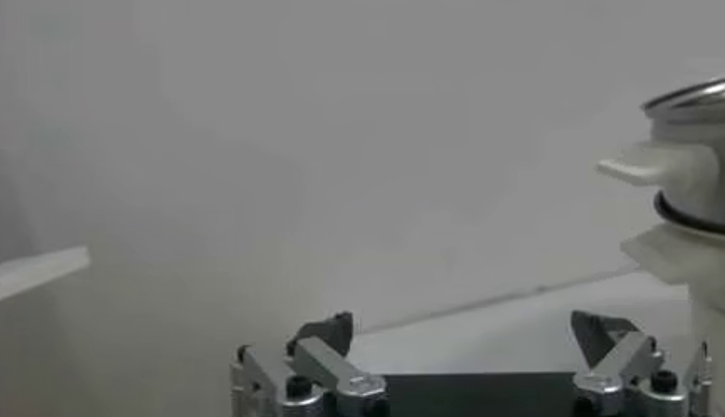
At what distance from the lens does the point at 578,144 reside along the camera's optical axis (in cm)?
63.7

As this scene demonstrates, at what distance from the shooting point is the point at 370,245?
69.5 centimetres

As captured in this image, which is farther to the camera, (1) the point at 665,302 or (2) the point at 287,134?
(2) the point at 287,134

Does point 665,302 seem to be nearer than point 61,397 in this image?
Yes

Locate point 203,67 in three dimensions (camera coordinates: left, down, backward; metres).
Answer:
(0.186, -0.167, -0.678)

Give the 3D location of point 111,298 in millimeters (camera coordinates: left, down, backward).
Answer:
(318, 115, -755)

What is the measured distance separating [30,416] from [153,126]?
434mm

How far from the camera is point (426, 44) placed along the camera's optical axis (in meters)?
0.638

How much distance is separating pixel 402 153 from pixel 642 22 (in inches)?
12.66

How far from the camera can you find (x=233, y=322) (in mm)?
740

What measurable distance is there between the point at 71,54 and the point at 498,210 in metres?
0.545

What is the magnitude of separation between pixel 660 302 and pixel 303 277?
16.63 inches

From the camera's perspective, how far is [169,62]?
682 mm

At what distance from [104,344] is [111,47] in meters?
0.378

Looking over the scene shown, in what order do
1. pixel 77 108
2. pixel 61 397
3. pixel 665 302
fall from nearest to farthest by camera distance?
pixel 665 302
pixel 77 108
pixel 61 397

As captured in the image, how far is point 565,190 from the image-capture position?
0.650 m

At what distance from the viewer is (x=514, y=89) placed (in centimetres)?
63.4

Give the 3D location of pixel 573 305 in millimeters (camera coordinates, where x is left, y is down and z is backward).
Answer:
(-244, 113, -613)

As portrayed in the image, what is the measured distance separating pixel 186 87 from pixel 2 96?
8.88 inches

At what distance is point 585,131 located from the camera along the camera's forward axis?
633mm

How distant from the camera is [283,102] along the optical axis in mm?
674

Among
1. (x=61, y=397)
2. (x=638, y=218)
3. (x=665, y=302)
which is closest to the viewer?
(x=665, y=302)
